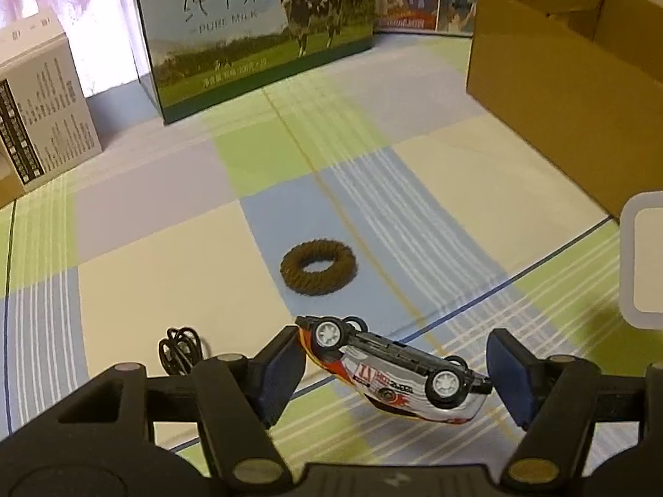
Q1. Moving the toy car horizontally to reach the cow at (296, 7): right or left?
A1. Left.

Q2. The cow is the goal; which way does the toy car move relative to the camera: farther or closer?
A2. Farther.

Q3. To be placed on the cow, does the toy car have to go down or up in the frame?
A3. Up.

